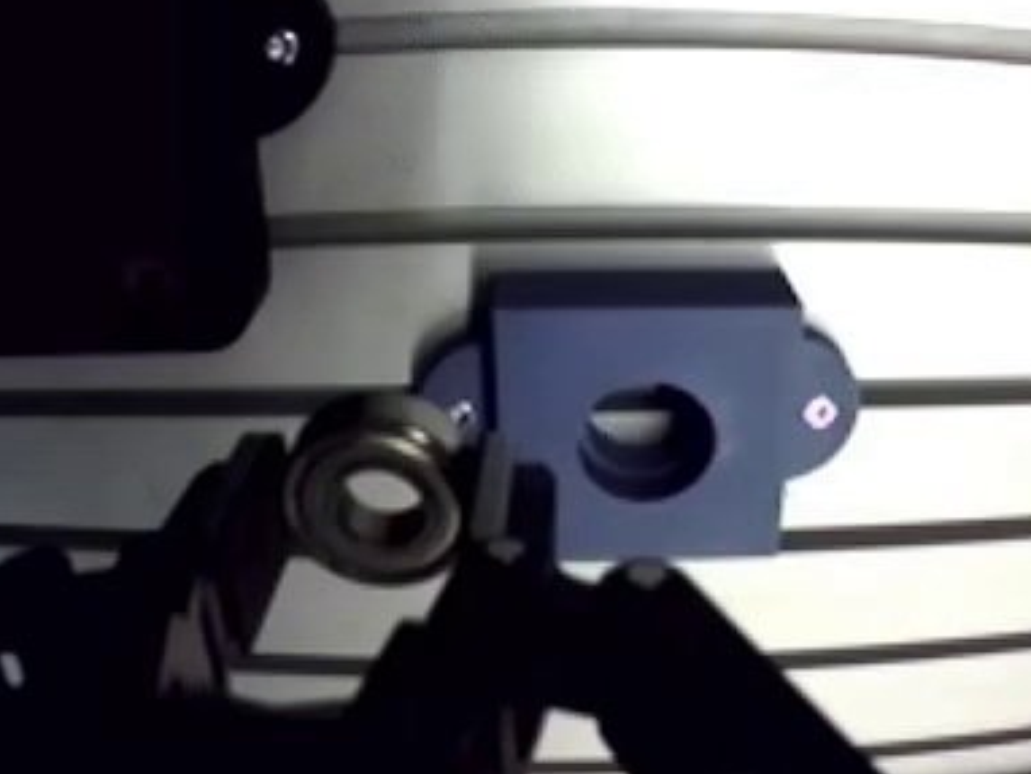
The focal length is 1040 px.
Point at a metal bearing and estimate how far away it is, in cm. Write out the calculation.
Position in the image: (381, 432)
Endpoints: (284, 489), (452, 489)
Span in pixels = 452 - 284 = 168 px
True span ~ 2.9 cm
Distance from the camera = focal length * true span / span in pixels = 1040 * 2.9 / 168 = 18.0 cm
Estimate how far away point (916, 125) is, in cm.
24.7
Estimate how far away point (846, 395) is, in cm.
27.0
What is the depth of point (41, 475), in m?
0.294
